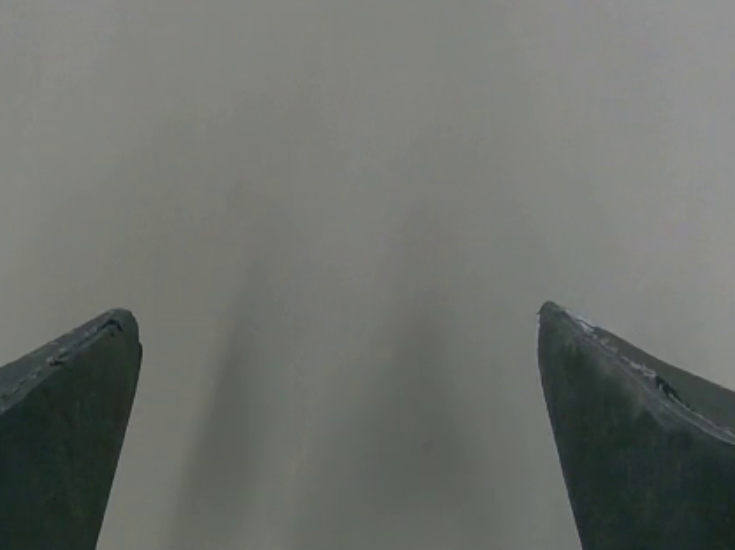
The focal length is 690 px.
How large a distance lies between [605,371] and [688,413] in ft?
0.08

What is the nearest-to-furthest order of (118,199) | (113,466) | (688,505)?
(688,505) < (113,466) < (118,199)

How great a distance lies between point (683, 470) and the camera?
89 mm

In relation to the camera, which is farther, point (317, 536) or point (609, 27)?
point (609, 27)

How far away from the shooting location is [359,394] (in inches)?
8.61

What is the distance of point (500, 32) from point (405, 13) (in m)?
0.04

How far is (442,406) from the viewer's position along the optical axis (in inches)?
8.42

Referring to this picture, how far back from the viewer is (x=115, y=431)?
133 millimetres

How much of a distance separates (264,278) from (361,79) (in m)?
0.09

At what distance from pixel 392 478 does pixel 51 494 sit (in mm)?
122

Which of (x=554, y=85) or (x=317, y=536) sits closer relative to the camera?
(x=317, y=536)

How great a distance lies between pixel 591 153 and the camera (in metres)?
0.23

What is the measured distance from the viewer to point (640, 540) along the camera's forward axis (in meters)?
0.10

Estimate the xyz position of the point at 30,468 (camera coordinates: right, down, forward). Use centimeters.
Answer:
(-4.8, 2.8, 9.7)

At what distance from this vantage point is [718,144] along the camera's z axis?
8.99 inches

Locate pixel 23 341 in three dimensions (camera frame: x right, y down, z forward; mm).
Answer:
(-124, 24, 241)

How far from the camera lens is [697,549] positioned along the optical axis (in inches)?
3.41

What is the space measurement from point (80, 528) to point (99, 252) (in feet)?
0.50

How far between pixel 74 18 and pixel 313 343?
18.6cm

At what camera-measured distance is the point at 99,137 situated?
0.872 ft

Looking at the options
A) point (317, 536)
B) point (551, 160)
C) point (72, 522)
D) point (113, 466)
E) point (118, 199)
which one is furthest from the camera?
point (118, 199)

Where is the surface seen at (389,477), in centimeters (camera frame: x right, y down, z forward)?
(0.6, 6.0, 21.0)

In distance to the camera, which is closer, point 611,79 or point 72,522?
point 72,522
